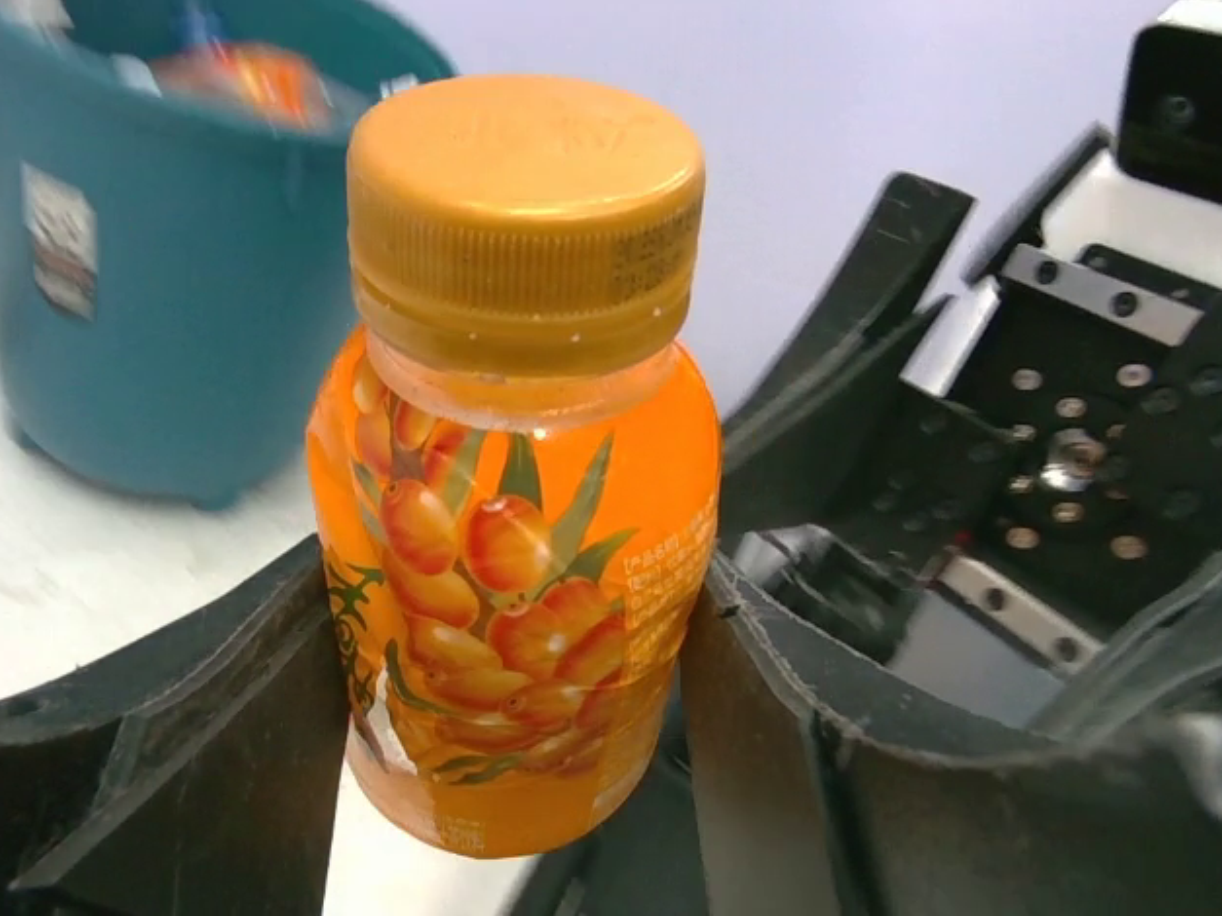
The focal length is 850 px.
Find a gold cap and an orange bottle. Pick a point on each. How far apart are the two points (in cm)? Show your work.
Gold cap: at (523, 174), depth ≈ 8.1 cm
Orange bottle: at (517, 433), depth ≈ 9.1 cm
Gap across the image ≈ 2.5 cm
Depth gap = 9.1 - 8.1 = 1.0 cm
Total distance = √(gap across the image² + depth gap²) = √(2.5² + 1.0²) = 2.7 cm
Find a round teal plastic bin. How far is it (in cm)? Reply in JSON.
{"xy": [174, 310], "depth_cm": 39.7}
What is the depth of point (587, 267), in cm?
8.0
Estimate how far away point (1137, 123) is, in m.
0.19
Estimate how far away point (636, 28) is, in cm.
72.0
